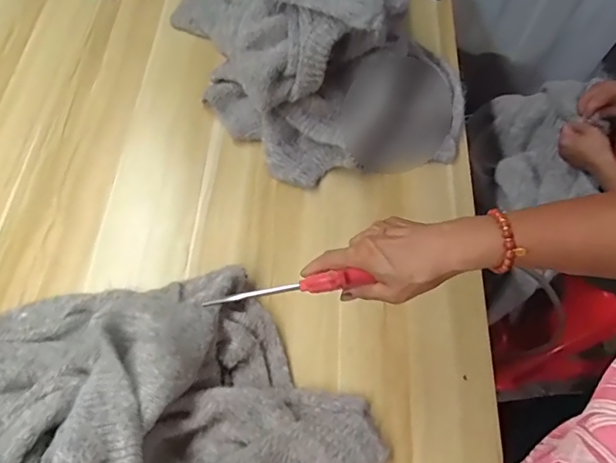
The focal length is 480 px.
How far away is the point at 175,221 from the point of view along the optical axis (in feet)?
2.311

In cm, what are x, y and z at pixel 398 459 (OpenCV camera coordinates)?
(11.0, 27.8, 58.4)

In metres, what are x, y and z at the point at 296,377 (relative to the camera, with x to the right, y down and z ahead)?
(-0.016, 0.188, 0.611)

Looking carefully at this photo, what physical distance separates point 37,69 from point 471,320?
81.7 cm

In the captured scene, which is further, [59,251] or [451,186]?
[451,186]

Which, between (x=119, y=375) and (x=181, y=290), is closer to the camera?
(x=119, y=375)

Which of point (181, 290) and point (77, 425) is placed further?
point (181, 290)

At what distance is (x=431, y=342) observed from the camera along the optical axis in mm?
627

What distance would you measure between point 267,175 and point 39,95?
1.432 ft

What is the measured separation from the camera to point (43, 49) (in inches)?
32.47

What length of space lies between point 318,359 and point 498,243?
29.9 centimetres

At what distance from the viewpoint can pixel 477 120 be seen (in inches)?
41.66

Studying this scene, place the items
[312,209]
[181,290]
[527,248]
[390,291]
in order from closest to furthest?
[527,248] → [390,291] → [181,290] → [312,209]

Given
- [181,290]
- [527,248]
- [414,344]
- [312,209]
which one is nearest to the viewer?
[527,248]

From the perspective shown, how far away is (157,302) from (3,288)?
0.899 feet

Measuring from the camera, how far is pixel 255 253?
685 millimetres

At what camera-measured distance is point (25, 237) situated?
0.670 meters

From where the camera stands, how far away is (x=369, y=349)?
2.067 feet

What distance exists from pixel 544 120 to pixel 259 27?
2.176ft

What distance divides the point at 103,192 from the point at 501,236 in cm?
56.6

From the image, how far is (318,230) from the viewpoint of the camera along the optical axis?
27.84 inches

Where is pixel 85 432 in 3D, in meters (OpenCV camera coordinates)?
(-0.199, 0.180, 0.418)

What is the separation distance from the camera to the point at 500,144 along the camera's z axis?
3.550ft
